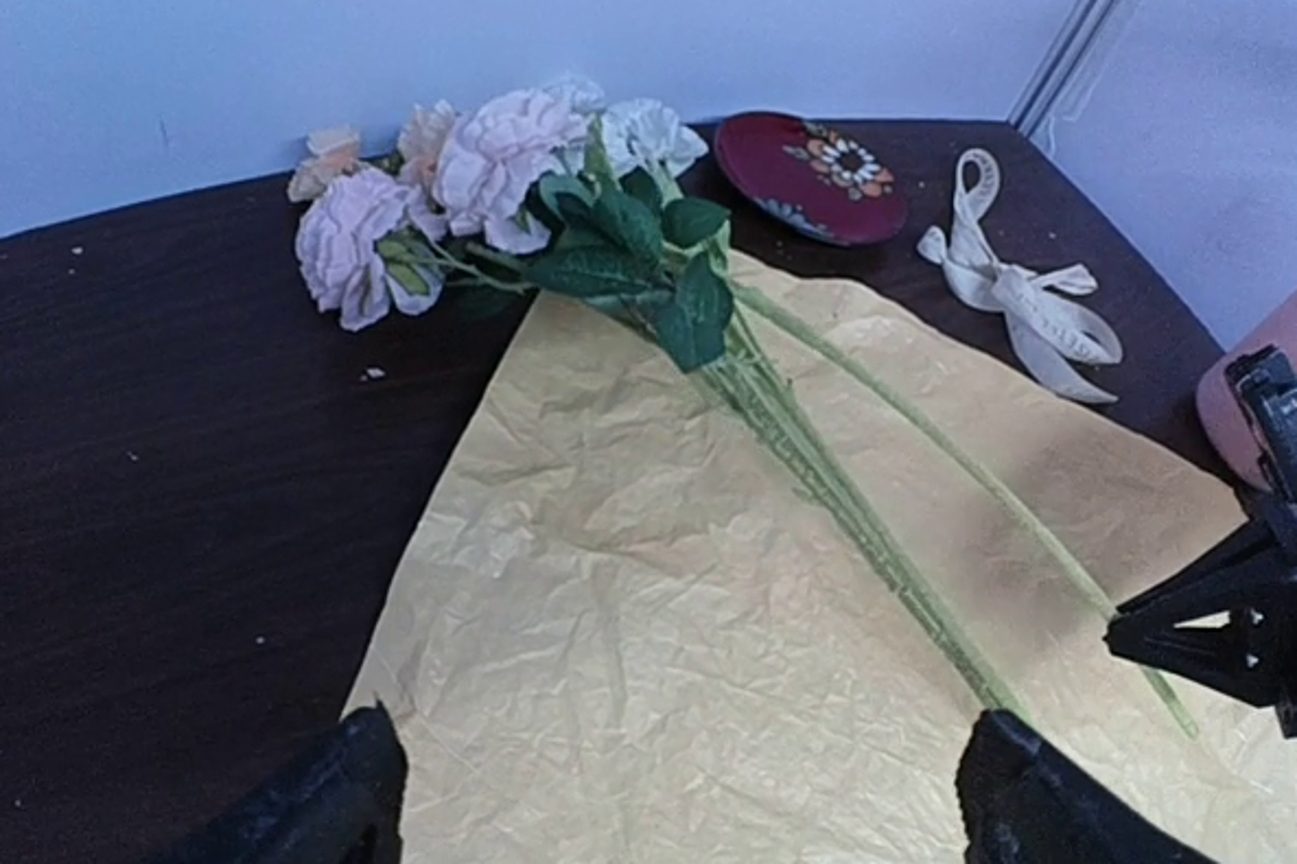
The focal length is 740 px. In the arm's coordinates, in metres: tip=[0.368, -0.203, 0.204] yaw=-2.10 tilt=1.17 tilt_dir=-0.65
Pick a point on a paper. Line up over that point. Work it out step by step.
Paper: at (644, 672)
Spot straight below the gripper: (549, 853)
Offset right in the image: about 0.033 m
Offset up in the image: about 0.077 m
Image right, in the arm's axes = (cos(yaw), sin(yaw)) = (cos(-2.10), sin(-2.10)) = (-0.505, -0.863)
Image up, in the arm's axes = (-sin(yaw), cos(yaw)) = (0.863, -0.505)
Move = offset right * image right + offset up * image up = 0.033 * (-0.505, -0.863) + 0.077 * (0.863, -0.505) = (0.050, -0.067) m
Target = tip + move = (0.368, -0.203) + (0.050, -0.067) = (0.418, -0.270) m
Length of the move = sqrt(0.050^2 + (-0.067)^2) = 0.084 m
Lined up already (within 0.02 m)? 0.084 >= 0.02, so no
